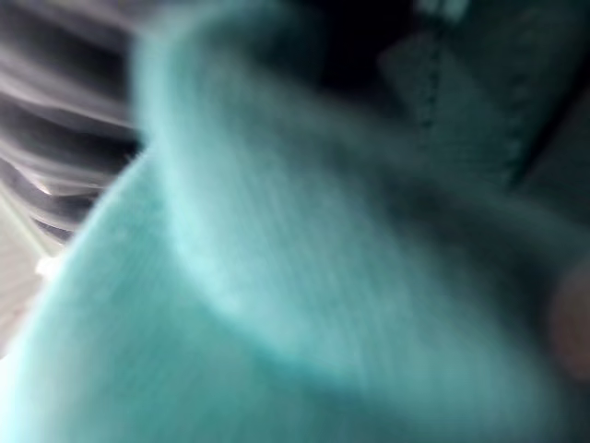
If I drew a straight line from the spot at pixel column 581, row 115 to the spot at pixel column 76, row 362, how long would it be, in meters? 0.125 m
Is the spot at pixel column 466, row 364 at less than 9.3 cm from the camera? yes
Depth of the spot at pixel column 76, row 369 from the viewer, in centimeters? 4.6 cm
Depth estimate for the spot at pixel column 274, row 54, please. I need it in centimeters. 4.9 cm
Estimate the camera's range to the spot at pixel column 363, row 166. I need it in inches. 1.8 in
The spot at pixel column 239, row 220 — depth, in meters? 0.048 m
